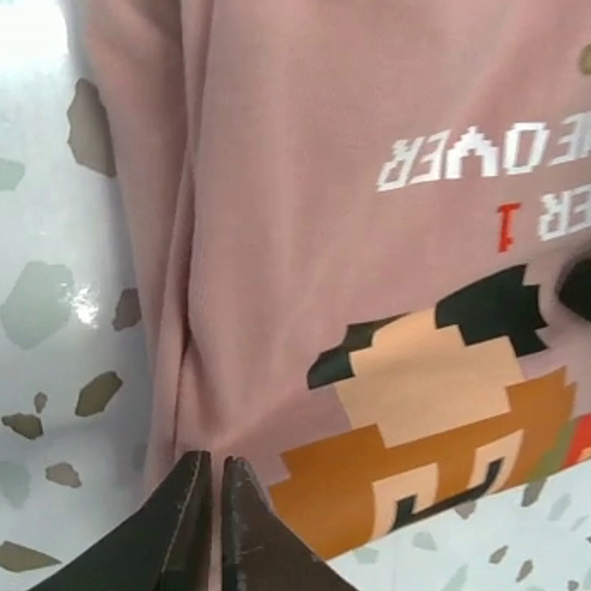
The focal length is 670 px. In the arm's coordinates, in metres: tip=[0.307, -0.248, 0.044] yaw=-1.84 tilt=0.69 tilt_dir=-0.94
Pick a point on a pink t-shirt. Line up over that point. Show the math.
Pink t-shirt: at (376, 139)
Spot straight below the gripper: (191, 442)
Offset right in the picture: about 0.039 m
Offset up in the picture: about 0.070 m
Picture right, in the arm's axes = (cos(yaw), sin(yaw)) = (cos(-1.84), sin(-1.84)) = (-0.266, -0.964)
Picture up, in the arm's axes = (-sin(yaw), cos(yaw)) = (0.964, -0.266)
Move = offset right * picture right + offset up * picture up = 0.039 * (-0.266, -0.964) + 0.070 * (0.964, -0.266) = (0.057, -0.056) m
Goal = tip + move = (0.307, -0.248) + (0.057, -0.056) = (0.364, -0.304) m
Distance to move = sqrt(0.057^2 + (-0.056)^2) = 0.080 m
Lined up to begin with (within 0.02 m)? 0.080 >= 0.02, so no
